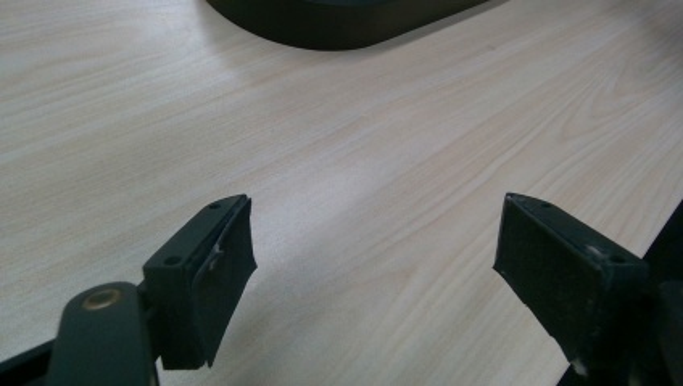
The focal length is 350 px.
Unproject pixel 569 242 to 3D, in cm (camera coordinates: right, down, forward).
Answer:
(4.8, 1.0, 7.3)

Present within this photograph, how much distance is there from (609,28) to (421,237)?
0.29 meters

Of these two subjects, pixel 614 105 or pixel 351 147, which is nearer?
pixel 351 147

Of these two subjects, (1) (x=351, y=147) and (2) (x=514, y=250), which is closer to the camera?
(2) (x=514, y=250)

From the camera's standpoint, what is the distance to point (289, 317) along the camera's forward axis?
0.13 m

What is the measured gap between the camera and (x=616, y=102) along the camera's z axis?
0.24m

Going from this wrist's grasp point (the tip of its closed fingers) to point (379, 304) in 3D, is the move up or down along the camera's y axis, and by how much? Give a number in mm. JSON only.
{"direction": "down", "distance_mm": 37}

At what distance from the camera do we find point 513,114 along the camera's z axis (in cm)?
21.5

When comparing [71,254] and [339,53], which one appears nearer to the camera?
[71,254]

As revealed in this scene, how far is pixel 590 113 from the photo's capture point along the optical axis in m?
0.23

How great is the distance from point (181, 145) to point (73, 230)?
0.05 meters

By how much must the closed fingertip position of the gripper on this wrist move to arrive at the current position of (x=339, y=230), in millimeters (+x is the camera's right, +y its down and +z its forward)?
(-11, 9, 39)

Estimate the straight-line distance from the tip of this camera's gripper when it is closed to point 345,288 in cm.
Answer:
4.2

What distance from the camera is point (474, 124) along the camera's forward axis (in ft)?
0.67

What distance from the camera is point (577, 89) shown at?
24.2 cm

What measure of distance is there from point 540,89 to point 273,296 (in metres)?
0.22

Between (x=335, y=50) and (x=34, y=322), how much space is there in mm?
185

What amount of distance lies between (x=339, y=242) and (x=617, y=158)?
0.19 m

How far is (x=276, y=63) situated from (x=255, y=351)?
14.5 centimetres

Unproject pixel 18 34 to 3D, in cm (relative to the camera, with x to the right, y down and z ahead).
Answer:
(-15.3, -7.5, 16.5)

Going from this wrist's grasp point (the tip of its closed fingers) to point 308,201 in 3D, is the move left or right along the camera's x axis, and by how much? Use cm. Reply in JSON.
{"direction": "left", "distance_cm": 2.4}

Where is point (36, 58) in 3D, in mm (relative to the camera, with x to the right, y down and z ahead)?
(-141, -62, 160)

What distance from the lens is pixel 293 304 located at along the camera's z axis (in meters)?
0.13

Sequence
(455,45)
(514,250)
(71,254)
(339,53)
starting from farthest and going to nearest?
(455,45), (339,53), (71,254), (514,250)

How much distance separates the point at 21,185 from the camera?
13.2 cm

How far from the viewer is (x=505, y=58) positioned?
9.51 inches

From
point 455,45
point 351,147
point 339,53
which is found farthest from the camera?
point 455,45
